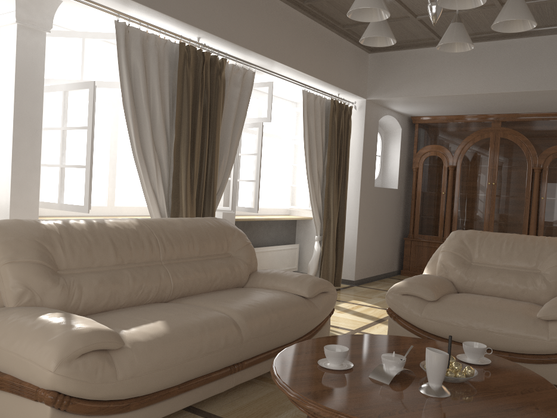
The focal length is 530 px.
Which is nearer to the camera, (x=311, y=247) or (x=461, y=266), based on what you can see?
(x=461, y=266)

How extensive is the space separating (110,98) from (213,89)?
96cm

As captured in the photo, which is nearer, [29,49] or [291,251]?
[29,49]

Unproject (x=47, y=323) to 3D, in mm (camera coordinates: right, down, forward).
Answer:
(-878, 435, 2025)

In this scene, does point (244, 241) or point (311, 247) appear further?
point (311, 247)

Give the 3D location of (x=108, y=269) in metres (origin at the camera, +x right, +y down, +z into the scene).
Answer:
(-0.87, 0.31, 2.74)

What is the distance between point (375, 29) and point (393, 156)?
5362 millimetres

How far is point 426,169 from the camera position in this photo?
7.50 metres

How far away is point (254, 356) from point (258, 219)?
3115 mm

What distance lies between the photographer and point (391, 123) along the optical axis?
738 centimetres

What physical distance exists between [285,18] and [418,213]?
12.3 ft

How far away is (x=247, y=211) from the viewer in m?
5.44

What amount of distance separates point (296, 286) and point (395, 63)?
385 cm

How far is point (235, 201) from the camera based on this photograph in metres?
5.05

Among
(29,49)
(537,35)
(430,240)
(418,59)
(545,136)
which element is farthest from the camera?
(430,240)

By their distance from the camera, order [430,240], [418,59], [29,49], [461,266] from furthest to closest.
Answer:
1. [430,240]
2. [418,59]
3. [461,266]
4. [29,49]

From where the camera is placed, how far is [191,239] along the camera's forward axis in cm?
328

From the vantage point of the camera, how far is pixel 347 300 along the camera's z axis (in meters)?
5.60

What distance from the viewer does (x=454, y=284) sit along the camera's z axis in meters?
3.88

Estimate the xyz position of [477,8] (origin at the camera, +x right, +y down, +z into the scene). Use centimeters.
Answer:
(183, -184, 484)

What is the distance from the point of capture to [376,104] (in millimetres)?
6708

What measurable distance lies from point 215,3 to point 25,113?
1.65m

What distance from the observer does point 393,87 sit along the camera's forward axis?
627 cm
